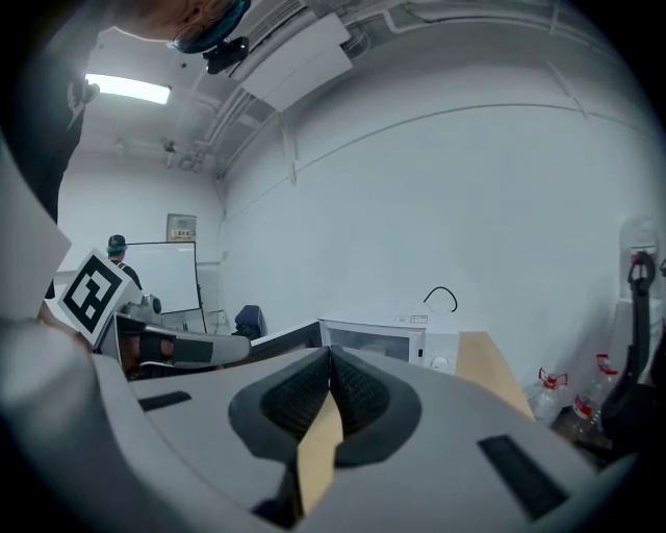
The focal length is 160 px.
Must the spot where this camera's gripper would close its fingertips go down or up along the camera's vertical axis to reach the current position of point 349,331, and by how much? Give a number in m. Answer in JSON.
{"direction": "down", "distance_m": 0.170}

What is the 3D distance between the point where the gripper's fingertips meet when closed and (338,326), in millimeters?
391

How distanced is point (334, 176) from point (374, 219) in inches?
18.88

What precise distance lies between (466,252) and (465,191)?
1.123ft

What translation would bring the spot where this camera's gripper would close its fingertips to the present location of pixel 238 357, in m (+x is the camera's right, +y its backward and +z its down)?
(-0.072, -0.003, 0.024)

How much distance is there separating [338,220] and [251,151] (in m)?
1.867

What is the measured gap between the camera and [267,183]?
1542 millimetres

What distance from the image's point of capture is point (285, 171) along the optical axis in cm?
138.8

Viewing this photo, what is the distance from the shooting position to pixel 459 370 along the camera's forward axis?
0.408 m

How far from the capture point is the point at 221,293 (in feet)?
6.854

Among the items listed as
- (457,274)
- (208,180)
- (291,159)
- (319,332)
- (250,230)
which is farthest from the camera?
(208,180)

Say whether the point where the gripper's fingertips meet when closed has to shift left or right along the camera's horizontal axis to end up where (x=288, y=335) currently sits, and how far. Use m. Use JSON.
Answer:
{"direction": "left", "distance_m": 0.116}

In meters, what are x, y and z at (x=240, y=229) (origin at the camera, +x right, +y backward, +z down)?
(-1.205, -1.857, -0.475)

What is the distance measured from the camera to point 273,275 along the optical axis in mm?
1503

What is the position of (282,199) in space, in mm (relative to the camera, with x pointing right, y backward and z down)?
(-488, -1411, -642)

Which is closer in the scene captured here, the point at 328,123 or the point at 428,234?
the point at 428,234

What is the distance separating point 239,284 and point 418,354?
83.77 inches

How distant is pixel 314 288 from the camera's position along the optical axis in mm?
1226

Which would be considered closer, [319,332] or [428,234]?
[319,332]

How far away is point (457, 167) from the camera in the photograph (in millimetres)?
671

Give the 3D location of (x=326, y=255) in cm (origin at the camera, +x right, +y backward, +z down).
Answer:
(-5.1, -116.1, -7.6)

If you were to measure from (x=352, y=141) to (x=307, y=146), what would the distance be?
47.6 centimetres

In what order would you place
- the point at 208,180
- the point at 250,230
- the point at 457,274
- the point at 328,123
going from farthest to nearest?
the point at 208,180 > the point at 250,230 > the point at 328,123 > the point at 457,274

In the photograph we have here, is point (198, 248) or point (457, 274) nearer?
point (457, 274)

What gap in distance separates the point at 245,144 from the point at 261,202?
1056 mm

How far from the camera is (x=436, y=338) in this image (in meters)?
0.295

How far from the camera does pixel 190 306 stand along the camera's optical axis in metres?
1.492
